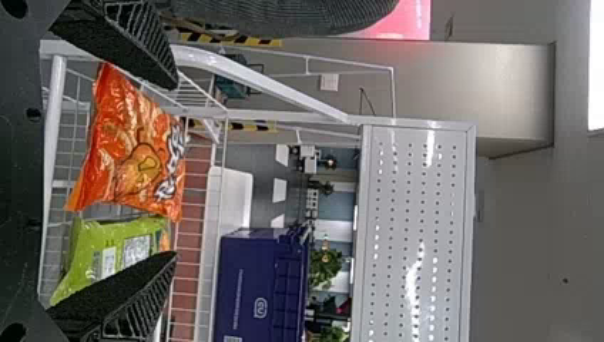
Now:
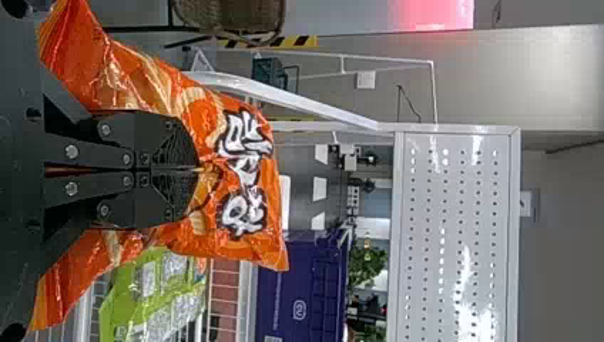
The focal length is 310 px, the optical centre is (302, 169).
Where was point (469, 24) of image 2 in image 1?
[425, 36]
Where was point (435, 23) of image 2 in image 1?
[395, 32]
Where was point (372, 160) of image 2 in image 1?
[331, 163]
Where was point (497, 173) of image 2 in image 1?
[455, 166]
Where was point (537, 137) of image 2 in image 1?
[482, 144]
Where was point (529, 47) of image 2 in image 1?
[478, 60]
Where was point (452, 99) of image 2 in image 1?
[409, 104]
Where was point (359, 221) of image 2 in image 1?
[318, 224]
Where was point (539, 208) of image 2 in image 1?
[482, 209]
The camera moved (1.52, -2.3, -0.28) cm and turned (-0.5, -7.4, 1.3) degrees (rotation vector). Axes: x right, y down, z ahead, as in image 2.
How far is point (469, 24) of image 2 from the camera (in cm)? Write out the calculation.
Match in image 1: (425, 36)
Lens distortion: small
With the camera's turn undone = (425, 36) rotated by (0.5, 7.4, -1.3) degrees = (471, 21)
Shift in y = 21 − 24 = -3 px, too small to triangulate
Depth ≈ 211.0 cm
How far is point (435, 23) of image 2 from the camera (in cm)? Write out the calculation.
Match in image 1: (395, 32)
Lens distortion: small
With the camera's turn undone = (395, 32) rotated by (0.5, 7.4, -1.3) degrees = (438, 19)
Shift in y = 19 − 23 = -4 px, too small to triangulate
Depth ≈ 215.7 cm
